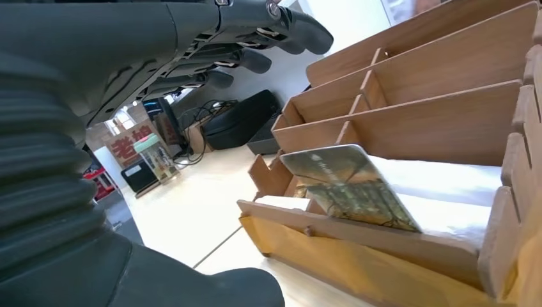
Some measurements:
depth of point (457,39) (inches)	6.7
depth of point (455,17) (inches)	7.5
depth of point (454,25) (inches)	7.6
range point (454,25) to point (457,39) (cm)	3.1
